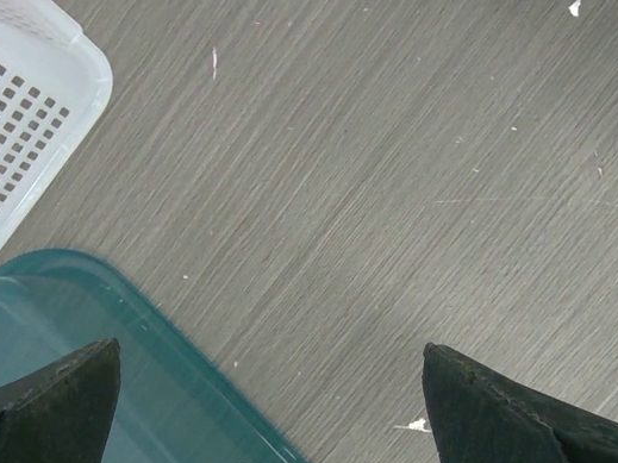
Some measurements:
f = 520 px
1. the tray located at (166, 406) less than 500 mm from the end effector fingertips
(Y/N)
Y
